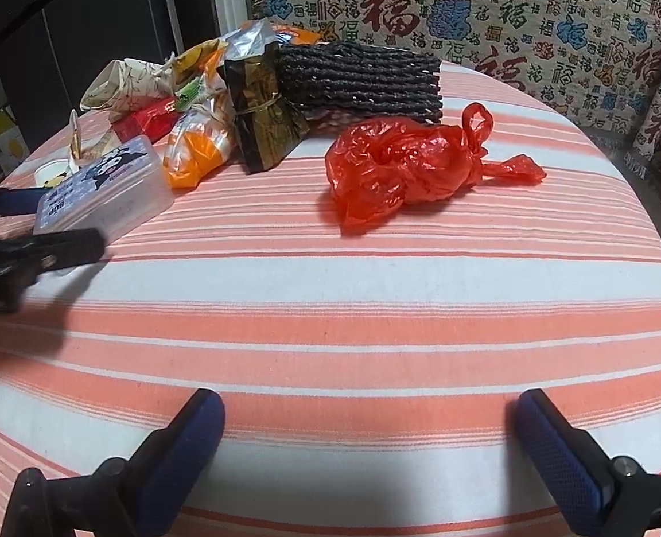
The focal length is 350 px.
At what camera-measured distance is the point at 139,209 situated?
177mm

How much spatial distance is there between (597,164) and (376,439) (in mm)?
237

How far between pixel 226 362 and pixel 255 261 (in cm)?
4.9

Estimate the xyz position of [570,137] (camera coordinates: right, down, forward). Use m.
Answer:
(0.183, -0.106, 0.215)

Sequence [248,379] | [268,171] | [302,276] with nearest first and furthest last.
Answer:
[248,379] < [302,276] < [268,171]

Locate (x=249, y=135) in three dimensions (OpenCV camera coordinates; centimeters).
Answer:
(-4.7, -7.4, 18.5)

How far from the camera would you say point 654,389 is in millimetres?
96

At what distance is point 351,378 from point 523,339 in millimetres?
69

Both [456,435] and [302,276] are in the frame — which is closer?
[456,435]

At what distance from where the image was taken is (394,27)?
55.6 cm

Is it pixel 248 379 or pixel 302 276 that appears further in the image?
pixel 302 276

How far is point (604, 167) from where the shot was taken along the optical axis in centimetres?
19.1

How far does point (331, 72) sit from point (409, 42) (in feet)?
1.743

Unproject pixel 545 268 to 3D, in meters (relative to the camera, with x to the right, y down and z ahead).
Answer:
(0.099, -0.001, 0.141)

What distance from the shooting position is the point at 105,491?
56 mm

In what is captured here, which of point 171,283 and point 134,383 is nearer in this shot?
point 134,383

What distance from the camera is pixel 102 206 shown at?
162 millimetres

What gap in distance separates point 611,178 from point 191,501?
0.973ft

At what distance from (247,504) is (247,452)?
18 millimetres

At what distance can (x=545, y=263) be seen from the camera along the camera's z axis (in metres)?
0.143

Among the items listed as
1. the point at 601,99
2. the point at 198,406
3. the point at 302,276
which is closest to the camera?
the point at 198,406

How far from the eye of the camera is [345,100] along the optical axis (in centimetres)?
18.4

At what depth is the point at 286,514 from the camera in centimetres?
9.2
